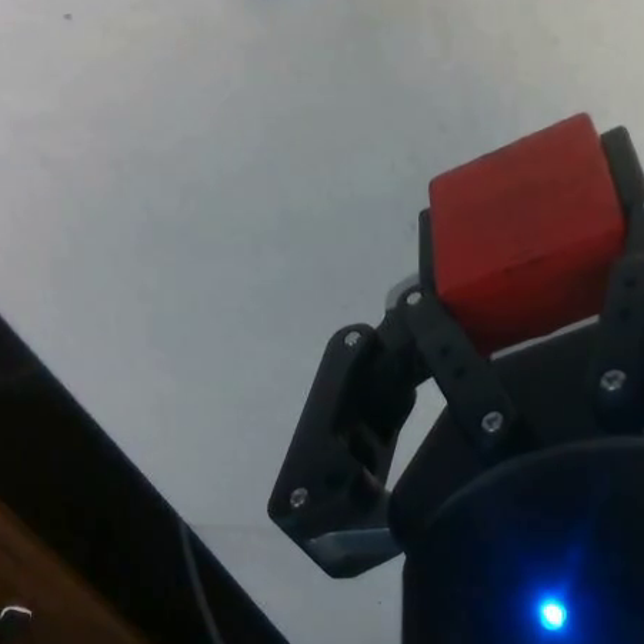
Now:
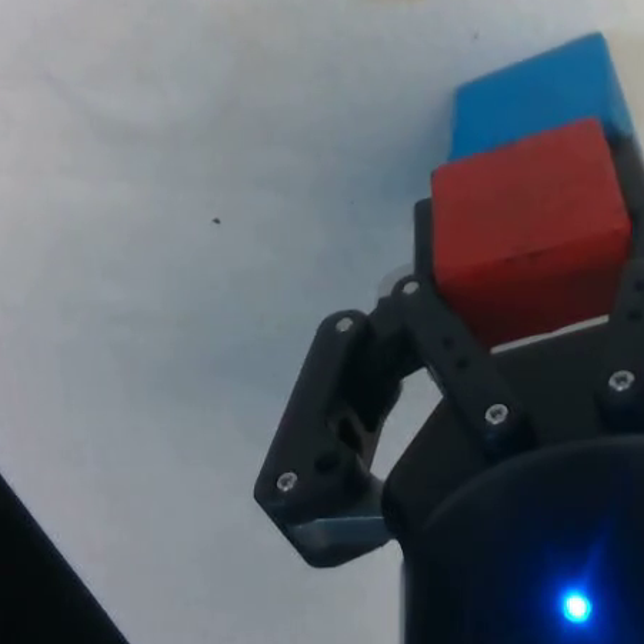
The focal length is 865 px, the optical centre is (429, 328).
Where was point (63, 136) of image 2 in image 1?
out of view
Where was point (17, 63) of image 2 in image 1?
out of view
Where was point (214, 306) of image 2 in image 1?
[95, 99]
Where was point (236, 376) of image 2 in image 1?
[132, 167]
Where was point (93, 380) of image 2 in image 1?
[27, 190]
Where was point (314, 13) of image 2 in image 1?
out of view
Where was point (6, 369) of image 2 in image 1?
out of view
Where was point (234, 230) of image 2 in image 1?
[88, 23]
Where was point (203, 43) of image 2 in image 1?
out of view
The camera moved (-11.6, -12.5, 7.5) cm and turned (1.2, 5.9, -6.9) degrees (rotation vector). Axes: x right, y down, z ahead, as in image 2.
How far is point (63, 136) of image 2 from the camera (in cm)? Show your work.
Same point in image 1: out of view, so can't triangulate
Depth by eye ≈ 31.8 cm
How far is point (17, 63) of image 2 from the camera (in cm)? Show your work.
Same point in image 1: out of view, so can't triangulate
Depth by eye ≈ 30.0 cm
